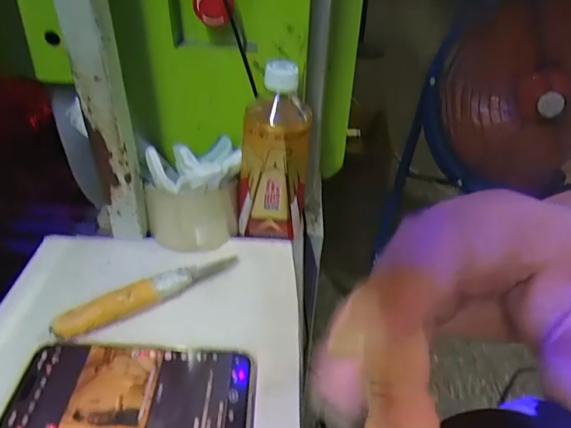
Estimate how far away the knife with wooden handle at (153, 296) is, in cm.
39.8
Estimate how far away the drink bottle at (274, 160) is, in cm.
44.8
